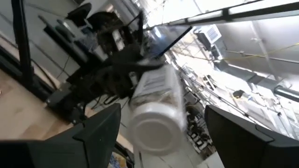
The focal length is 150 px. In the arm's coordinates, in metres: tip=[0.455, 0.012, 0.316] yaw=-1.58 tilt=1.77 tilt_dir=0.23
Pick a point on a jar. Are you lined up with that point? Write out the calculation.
Jar: at (156, 107)
Where the gripper would land if lowered straight down: (160, 114)
Offset right in the image ≈ -0.005 m
Offset up in the image ≈ 0.004 m
Image right, in the arm's axes = (cos(yaw), sin(yaw)) = (cos(-1.58), sin(-1.58)) = (-0.009, -1.000)
Image up, in the arm's axes = (-sin(yaw), cos(yaw)) = (1.000, -0.009)
Move = offset right × image right + offset up × image up = -0.005 × (-0.009, -1.000) + 0.004 × (1.000, -0.009) = (0.004, 0.005) m
Goal = tip + move = (0.455, 0.012) + (0.004, 0.005) = (0.459, 0.017) m
Length of the move = √(0.004² + 0.005²) = 0.006 m
Lined up (within 0.02 m)? 0.006 < 0.02, so yes
